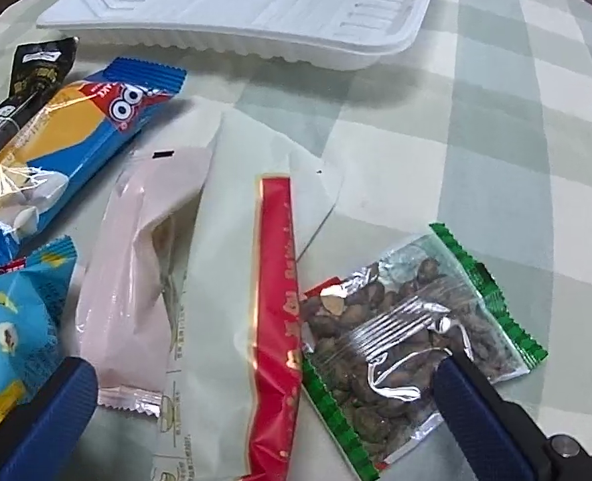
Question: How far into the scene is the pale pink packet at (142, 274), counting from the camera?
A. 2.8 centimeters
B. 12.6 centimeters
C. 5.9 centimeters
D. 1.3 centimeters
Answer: B.

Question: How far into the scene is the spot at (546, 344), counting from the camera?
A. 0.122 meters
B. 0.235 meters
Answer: A.

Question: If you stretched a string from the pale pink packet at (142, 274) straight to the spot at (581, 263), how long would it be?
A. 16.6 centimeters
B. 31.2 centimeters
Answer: A.

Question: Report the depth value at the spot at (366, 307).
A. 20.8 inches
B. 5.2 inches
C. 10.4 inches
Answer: B.

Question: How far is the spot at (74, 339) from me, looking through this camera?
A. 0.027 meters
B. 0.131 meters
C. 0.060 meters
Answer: B.

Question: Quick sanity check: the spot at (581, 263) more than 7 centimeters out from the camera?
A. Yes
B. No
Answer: A.

